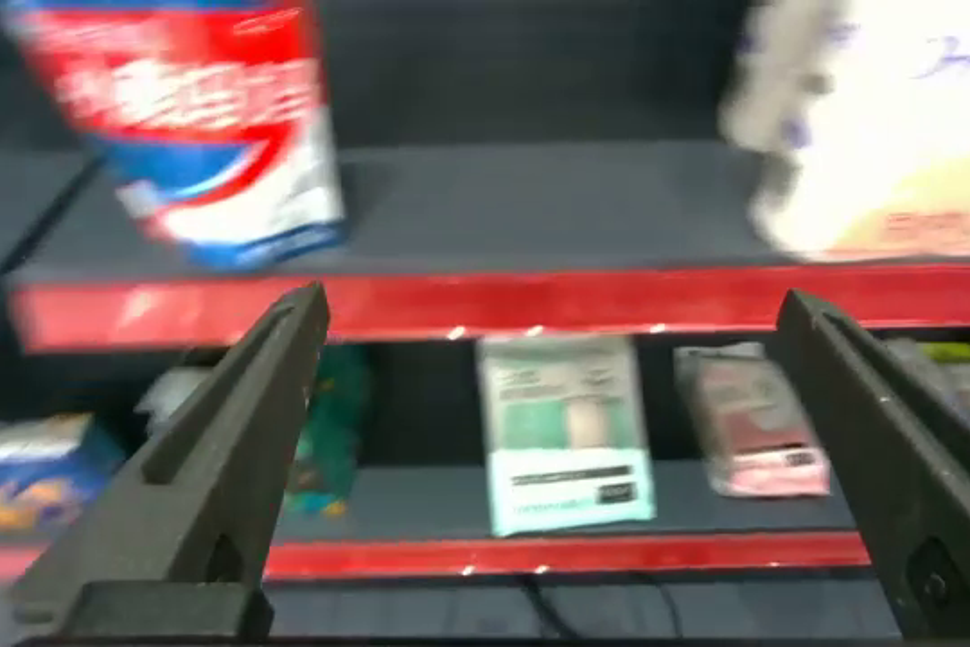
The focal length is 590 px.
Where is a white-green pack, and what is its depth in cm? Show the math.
Position in the image: (572, 478)
Edge pixels: (487, 437), (642, 425)
Size in pixels = sqrt((642 - 487)^2 + (437 - 425)^2) = 155 px
Actual size ≈ 16.7 cm
Distance from the camera = focal length * actual size / size in pixels = 590 * 16.7 / 155 = 63.6 cm
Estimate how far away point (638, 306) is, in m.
0.355
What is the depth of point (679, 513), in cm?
64.9
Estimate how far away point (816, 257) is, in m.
0.345
